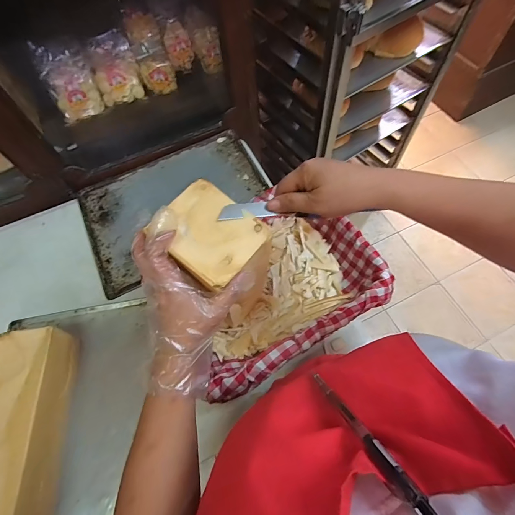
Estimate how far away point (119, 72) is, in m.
0.751
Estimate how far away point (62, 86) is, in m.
0.713
